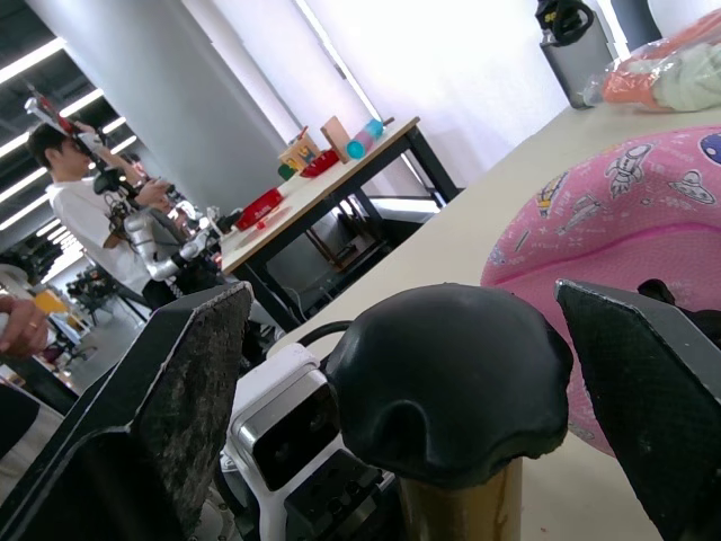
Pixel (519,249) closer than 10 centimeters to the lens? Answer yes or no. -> No
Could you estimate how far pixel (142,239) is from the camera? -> Roughly 157.1 centimeters
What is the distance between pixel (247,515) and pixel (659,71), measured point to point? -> Roughly 60.4 centimeters
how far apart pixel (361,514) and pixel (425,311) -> Roughly 15.0 centimeters
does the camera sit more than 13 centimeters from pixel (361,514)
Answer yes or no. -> Yes
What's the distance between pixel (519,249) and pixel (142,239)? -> Roughly 158.9 centimeters
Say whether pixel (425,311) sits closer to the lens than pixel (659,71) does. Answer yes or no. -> Yes
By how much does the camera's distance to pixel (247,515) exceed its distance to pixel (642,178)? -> Roughly 3.6 centimeters
